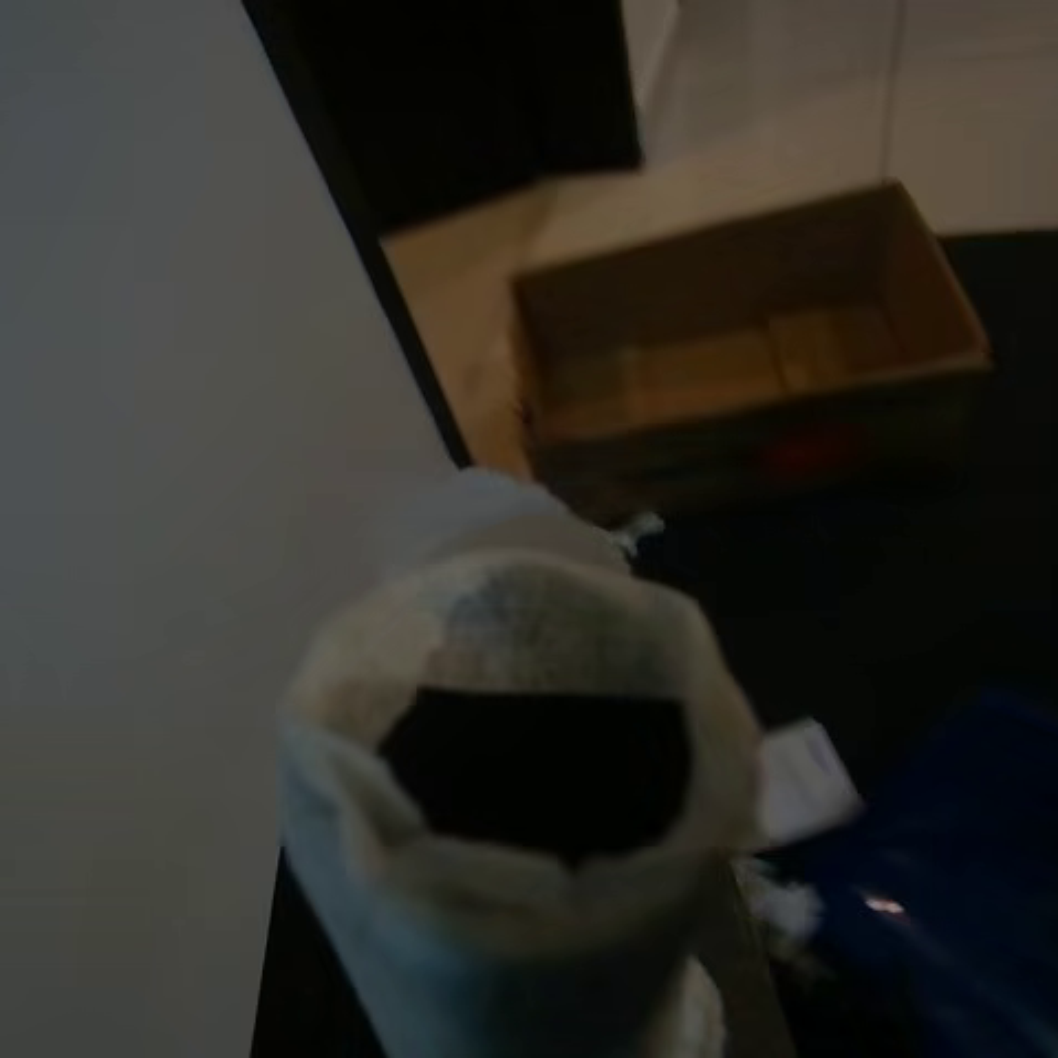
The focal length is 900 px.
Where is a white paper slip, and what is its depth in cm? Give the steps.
Pixel: (805, 783)
Edges: (776, 732), (815, 831)
Size in the image = sqrt((815 - 776)^2 + (831 - 732)^2) = 106 px
True size ≈ 9.0 cm
Depth = focal length * true size / size in the image = 900 * 9.0 / 106 = 76.4 cm
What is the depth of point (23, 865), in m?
0.449
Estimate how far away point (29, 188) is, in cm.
39.5
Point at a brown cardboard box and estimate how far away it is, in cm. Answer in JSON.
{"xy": [801, 347], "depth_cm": 109.8}
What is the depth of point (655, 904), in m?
0.104
